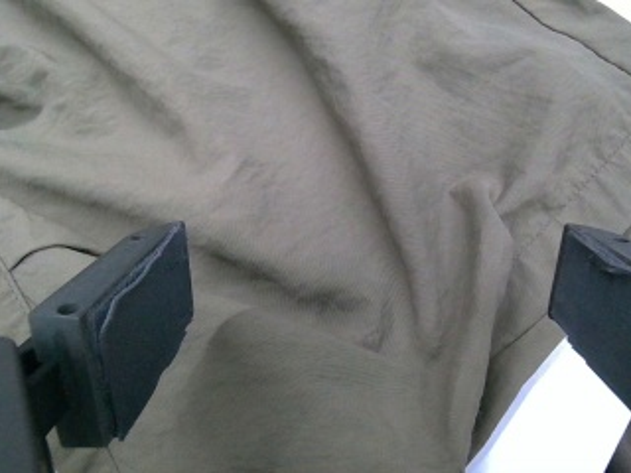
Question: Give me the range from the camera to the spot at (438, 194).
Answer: 6.0 inches

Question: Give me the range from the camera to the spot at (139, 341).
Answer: 3.0 inches

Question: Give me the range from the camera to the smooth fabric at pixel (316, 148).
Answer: 6.6 inches

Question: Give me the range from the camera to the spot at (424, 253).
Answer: 5.6 inches

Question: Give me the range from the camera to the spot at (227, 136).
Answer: 6.8 inches

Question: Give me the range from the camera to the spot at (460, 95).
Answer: 6.8 inches

